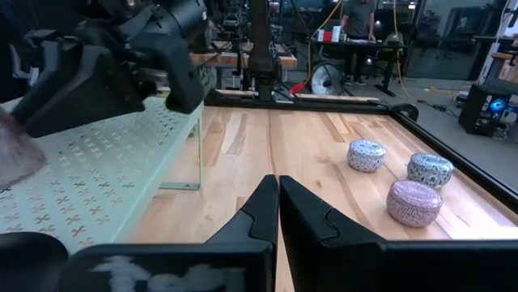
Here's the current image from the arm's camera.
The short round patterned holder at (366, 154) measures sixty-one millimetres across.
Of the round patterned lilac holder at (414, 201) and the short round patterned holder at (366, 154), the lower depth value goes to the round patterned lilac holder.
